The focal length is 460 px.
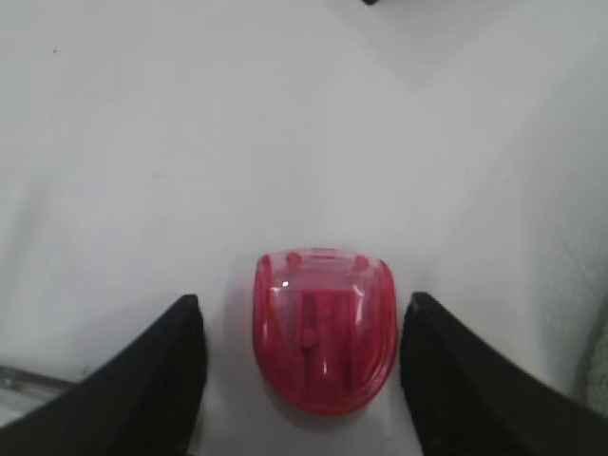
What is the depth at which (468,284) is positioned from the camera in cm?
14.6

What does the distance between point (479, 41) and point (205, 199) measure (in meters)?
0.12

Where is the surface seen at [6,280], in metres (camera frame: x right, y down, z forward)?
(-0.078, 0.018, 0.122)

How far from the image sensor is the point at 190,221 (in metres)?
0.14

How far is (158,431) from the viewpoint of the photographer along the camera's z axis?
85 mm

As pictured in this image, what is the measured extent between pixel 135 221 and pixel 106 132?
0.03 meters

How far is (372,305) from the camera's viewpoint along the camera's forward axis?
122mm

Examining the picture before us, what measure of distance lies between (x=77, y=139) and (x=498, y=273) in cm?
13.4

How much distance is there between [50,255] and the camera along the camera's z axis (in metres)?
0.13

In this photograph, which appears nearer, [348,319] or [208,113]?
[348,319]

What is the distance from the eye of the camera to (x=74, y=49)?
144 millimetres

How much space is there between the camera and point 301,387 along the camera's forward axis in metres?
0.11

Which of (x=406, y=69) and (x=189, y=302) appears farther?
(x=406, y=69)

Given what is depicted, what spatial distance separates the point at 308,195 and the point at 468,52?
0.08m

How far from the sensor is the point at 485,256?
149 millimetres

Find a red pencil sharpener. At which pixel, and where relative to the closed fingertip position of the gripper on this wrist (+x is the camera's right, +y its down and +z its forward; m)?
[323, 332], offset (0.006, 0.006, -0.004)

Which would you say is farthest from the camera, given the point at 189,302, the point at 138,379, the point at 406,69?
the point at 406,69

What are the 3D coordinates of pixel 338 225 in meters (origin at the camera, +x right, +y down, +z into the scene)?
(0.010, 0.005, 0.143)
